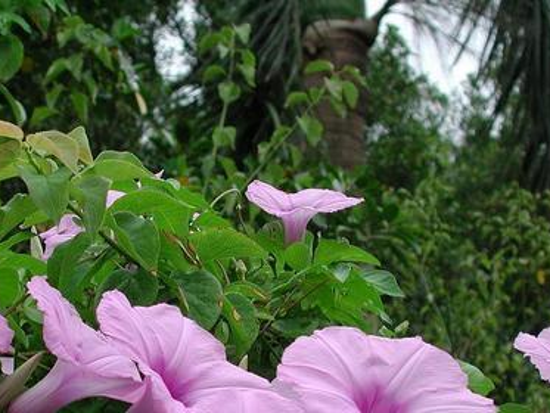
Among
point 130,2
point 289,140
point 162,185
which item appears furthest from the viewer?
point 130,2

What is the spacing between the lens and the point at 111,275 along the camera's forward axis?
60 cm

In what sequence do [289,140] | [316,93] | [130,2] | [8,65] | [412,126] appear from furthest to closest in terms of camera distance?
[412,126], [130,2], [289,140], [316,93], [8,65]

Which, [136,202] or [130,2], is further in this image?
[130,2]

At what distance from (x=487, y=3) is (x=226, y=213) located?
10.2 feet

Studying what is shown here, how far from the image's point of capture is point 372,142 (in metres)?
8.64

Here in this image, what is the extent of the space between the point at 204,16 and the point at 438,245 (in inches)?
84.3

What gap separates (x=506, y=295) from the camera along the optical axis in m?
3.99

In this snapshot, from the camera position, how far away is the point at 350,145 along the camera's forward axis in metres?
4.03

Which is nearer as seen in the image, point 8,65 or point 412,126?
point 8,65

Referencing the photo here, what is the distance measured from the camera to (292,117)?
4113 millimetres

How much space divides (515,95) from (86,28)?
4259 mm

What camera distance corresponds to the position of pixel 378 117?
29.4 ft

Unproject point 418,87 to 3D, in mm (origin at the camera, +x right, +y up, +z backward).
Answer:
(1407, 1169, -10064)

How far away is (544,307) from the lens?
4166 mm

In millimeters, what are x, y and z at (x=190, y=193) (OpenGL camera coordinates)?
(-59, 9, -706)

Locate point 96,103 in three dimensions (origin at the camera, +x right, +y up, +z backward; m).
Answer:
(-0.49, 0.28, -2.79)

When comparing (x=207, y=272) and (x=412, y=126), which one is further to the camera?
(x=412, y=126)

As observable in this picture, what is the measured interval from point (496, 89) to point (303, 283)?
4.86 metres

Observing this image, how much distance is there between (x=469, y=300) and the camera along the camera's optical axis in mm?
3955

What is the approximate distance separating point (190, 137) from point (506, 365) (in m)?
1.41

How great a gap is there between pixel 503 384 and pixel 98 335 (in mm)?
3615

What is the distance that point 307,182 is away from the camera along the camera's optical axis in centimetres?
256
